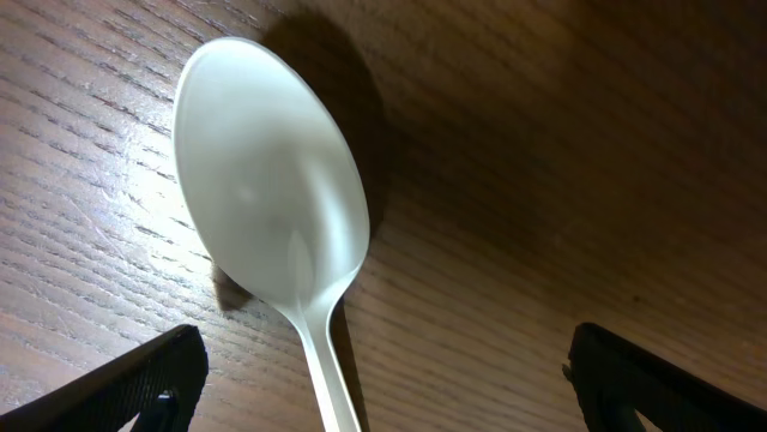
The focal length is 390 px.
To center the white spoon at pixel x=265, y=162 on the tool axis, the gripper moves 2.5 cm left and 4.6 cm up.
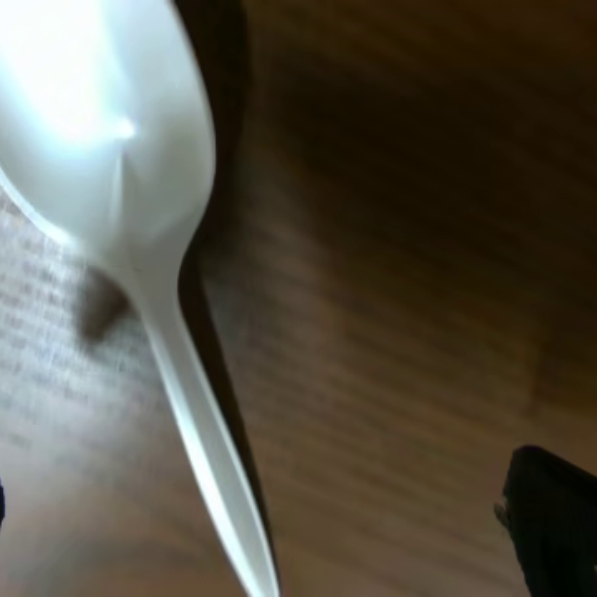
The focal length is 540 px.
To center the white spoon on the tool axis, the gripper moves 2.7 cm left and 6.8 cm up.
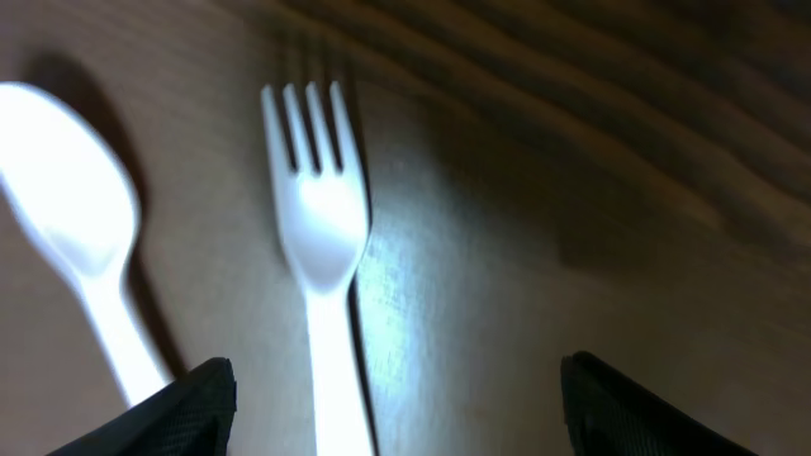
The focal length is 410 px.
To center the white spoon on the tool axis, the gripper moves 9.4 cm left and 3.4 cm up.
